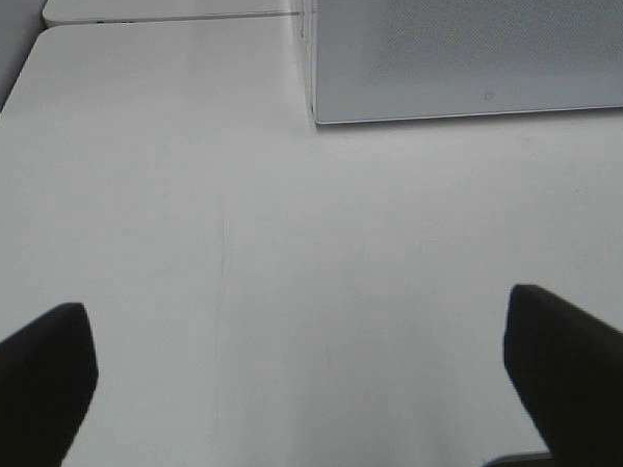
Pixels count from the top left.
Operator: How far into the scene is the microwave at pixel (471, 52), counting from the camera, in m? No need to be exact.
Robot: 0.48 meters.
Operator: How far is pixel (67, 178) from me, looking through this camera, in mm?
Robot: 509 millimeters.
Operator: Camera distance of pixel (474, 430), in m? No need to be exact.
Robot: 0.36 meters.
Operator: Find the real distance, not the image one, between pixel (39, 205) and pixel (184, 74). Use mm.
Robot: 230 millimeters.
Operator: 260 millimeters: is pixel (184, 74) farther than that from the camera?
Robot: Yes.
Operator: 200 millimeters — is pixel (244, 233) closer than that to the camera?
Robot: No.
